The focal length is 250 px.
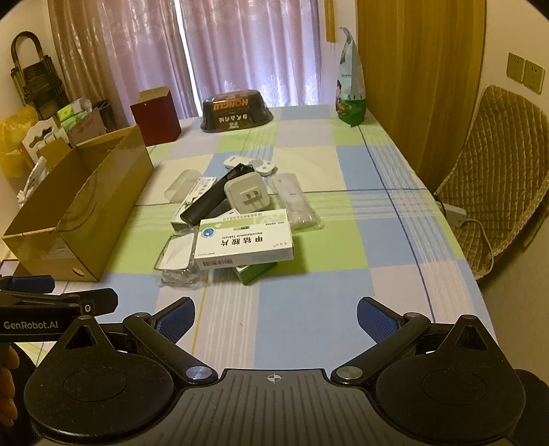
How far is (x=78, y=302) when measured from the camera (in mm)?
120

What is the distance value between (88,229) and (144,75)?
1.553 metres

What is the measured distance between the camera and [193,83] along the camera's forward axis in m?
1.393

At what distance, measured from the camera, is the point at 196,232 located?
350 mm

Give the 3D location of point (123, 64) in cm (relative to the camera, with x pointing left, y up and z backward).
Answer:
(101.1, 116.1, -120.7)

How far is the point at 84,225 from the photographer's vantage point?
0.326 meters

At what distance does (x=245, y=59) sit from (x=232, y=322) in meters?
1.590

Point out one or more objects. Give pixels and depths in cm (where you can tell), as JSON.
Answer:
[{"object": "quilted chair", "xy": [497, 178]}, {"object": "white medicine box", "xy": [244, 239], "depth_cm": 31.4}, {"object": "white plug adapter", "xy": [246, 192], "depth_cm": 39.6}, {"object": "wrapped remote", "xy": [295, 200], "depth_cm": 41.1}, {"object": "open cardboard box", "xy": [77, 209], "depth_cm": 30.7}, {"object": "green box", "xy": [254, 271], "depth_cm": 32.9}]

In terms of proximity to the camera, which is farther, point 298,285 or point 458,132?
point 458,132

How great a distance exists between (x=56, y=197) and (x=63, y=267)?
0.238 m

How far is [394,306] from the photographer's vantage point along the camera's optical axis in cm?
28.7

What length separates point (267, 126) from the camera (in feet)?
2.171

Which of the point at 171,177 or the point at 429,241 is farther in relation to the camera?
the point at 171,177

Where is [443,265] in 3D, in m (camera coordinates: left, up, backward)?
(-0.249, -0.041, -0.315)

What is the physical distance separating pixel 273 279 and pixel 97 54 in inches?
79.37

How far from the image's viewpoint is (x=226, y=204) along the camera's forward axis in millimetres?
433

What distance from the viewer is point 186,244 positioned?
341 mm

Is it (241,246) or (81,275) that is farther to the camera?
(81,275)
